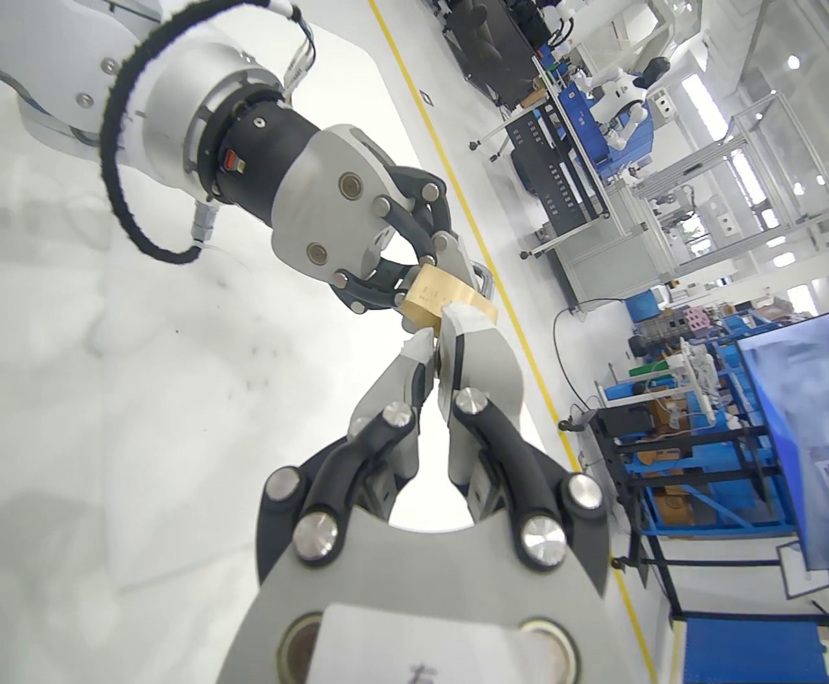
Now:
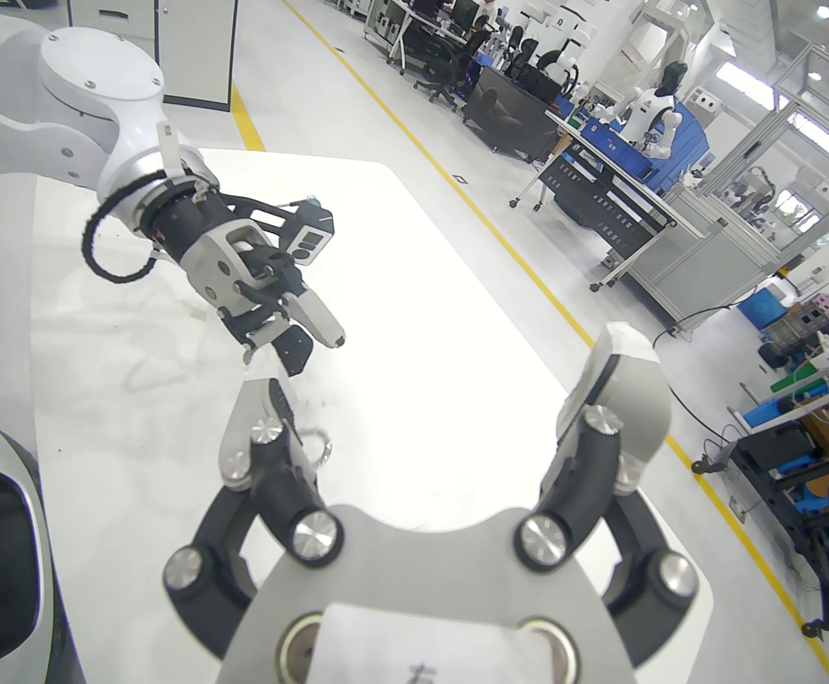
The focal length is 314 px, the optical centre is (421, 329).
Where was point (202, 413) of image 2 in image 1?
[104, 351]
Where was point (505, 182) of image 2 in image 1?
[470, 118]
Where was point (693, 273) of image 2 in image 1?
[605, 264]
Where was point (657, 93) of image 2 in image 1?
[635, 82]
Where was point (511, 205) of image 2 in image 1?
[471, 146]
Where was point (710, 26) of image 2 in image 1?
[695, 32]
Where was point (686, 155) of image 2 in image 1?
[631, 151]
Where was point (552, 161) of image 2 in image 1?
[521, 114]
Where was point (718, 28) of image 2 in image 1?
[701, 37]
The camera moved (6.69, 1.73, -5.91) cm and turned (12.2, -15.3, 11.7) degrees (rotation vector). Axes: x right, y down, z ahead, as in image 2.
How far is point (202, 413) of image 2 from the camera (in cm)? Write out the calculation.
In image 1: (104, 351)
Lens distortion: too large to triangulate
Depth ≈ 29.1 cm
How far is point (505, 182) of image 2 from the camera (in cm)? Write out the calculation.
In image 1: (470, 118)
Lens distortion: small
Corrected for the turn = (470, 118) rotated by (-12.2, 15.3, -11.7) degrees = (514, 182)
Shift in x = 514 - 505 = 9 px, too small to triangulate
Depth ≈ 331.0 cm
